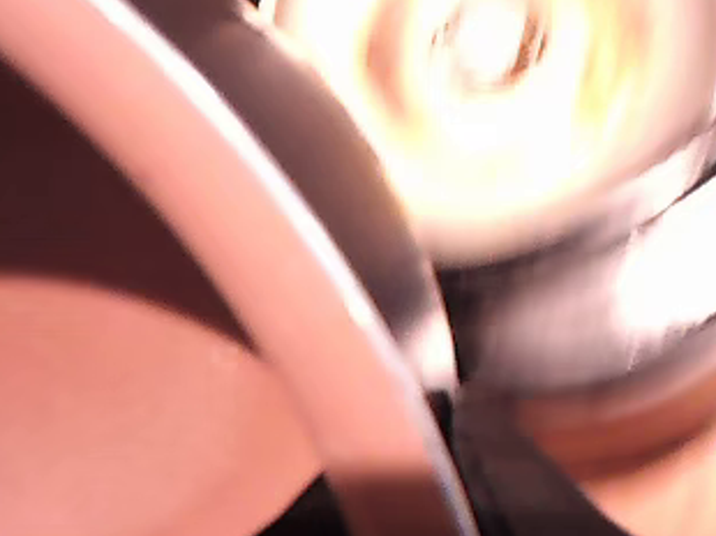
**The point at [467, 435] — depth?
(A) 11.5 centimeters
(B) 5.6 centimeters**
(A)

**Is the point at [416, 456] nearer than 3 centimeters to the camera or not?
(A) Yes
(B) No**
(B)

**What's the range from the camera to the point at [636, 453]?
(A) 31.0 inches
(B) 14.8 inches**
(B)

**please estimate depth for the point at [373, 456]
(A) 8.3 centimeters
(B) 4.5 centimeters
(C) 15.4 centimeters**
(A)

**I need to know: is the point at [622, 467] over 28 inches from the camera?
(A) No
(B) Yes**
(A)

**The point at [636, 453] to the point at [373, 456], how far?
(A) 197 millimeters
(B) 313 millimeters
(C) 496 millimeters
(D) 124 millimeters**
(B)

